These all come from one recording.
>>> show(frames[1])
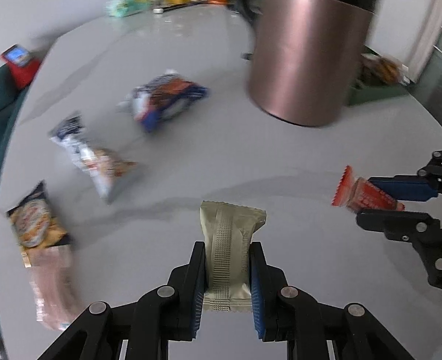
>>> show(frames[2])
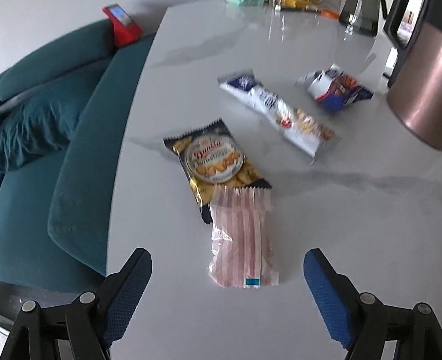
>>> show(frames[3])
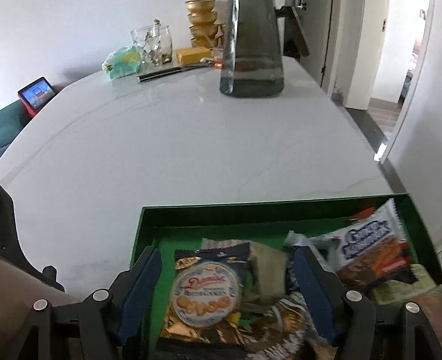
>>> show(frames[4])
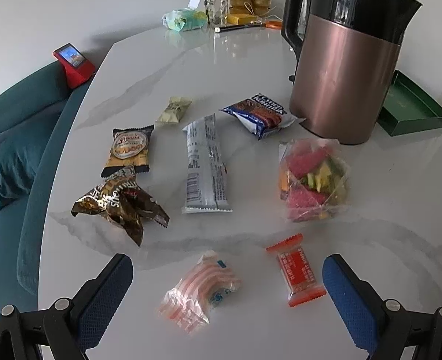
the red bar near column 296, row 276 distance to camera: 0.17 m
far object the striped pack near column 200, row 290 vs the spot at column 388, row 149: the spot at column 388, row 149
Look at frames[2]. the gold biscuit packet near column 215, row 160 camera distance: 0.18 m
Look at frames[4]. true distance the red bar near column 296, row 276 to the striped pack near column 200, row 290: 0.08 m
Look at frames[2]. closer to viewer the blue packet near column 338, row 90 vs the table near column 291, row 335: the table
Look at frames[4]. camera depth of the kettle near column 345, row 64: 0.21 m
